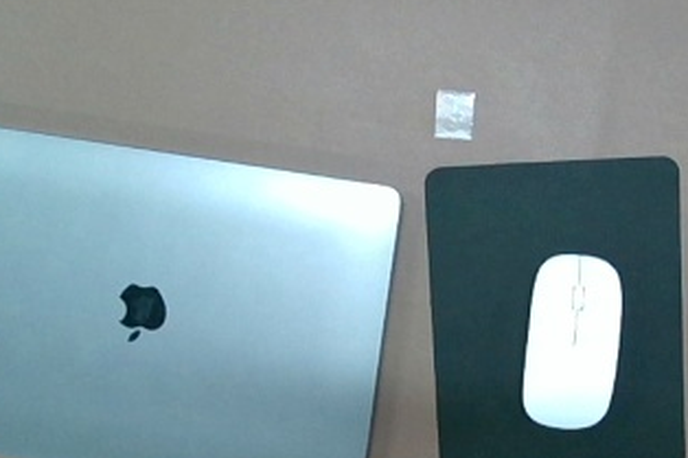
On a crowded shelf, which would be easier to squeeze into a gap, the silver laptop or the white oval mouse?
the white oval mouse
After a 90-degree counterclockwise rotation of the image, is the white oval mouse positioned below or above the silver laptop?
above
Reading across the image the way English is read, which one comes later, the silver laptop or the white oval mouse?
the white oval mouse
